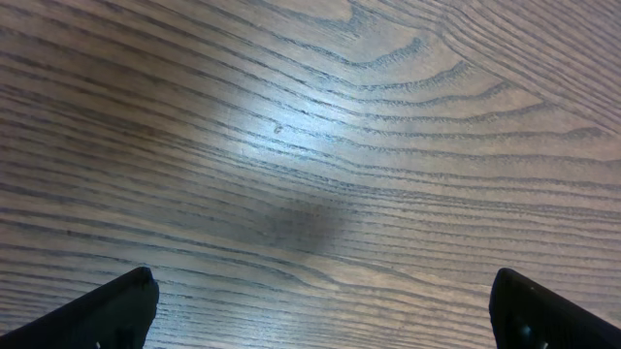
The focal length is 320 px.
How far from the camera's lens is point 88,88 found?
0.125 m

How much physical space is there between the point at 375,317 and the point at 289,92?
135 mm

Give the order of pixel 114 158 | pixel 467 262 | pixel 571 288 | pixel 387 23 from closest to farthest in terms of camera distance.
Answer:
pixel 114 158 → pixel 387 23 → pixel 467 262 → pixel 571 288

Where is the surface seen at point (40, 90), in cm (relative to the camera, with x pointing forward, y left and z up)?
(12.0, 10.5, 3.3)

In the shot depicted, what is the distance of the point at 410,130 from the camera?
16.7cm

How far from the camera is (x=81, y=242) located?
13.4 centimetres

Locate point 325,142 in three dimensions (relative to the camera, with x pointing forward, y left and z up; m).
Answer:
(0.155, -0.006, 0.016)

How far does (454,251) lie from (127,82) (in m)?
0.192

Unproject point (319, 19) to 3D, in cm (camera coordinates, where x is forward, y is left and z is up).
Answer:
(14.4, -0.3, 7.1)

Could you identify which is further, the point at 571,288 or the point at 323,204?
the point at 571,288

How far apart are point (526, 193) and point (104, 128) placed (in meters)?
0.233

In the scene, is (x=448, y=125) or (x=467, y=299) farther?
(x=467, y=299)

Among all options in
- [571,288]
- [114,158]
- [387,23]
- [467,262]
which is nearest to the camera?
[114,158]

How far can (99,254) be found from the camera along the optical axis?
0.137m

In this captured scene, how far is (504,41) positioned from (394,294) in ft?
0.510

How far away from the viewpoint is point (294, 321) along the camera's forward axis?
0.555 feet

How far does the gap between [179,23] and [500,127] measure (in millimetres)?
176

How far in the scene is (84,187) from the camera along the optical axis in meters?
0.131

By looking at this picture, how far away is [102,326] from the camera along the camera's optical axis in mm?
72

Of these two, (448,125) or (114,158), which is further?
(448,125)

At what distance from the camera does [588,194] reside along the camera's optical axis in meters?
0.212

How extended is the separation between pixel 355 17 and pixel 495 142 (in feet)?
0.357

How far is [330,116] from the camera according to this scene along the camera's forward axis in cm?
15.4
